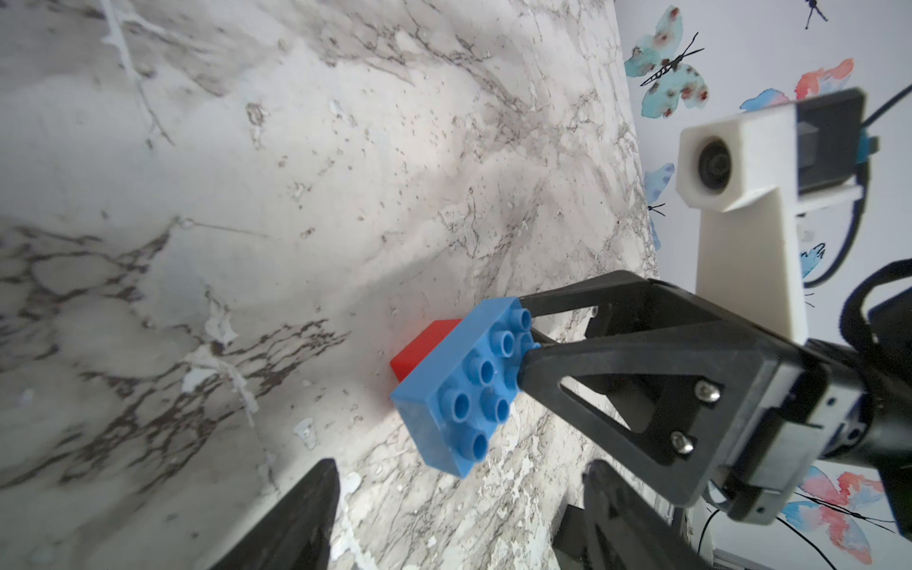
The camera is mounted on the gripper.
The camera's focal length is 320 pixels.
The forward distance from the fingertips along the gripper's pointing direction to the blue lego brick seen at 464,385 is 1.9 centimeters.
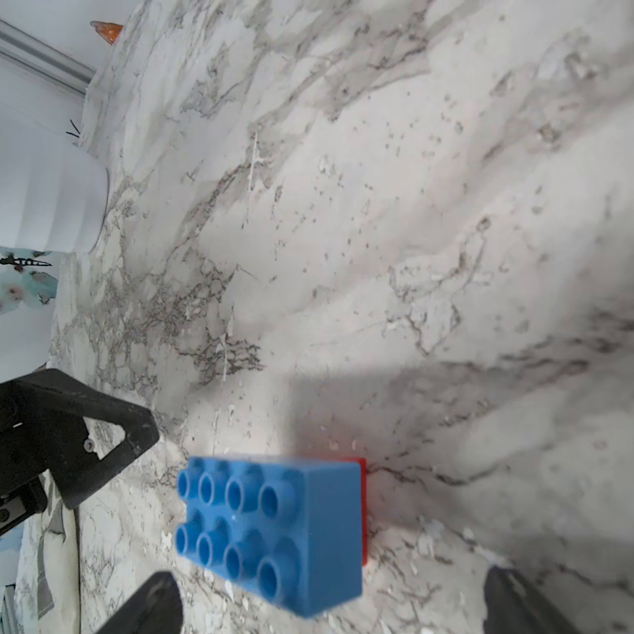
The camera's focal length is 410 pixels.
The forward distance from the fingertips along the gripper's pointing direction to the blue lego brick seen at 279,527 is 1.6 centimeters.
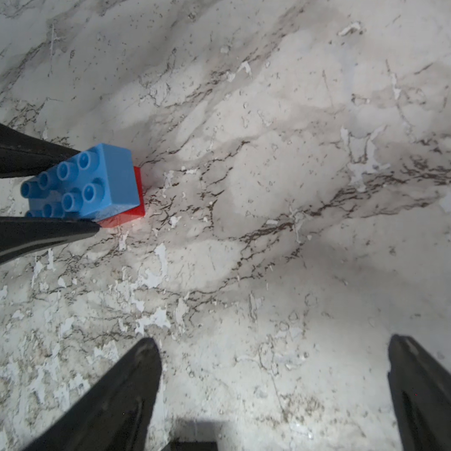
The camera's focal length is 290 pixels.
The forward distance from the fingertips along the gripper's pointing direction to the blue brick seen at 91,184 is 6.9 centimeters.
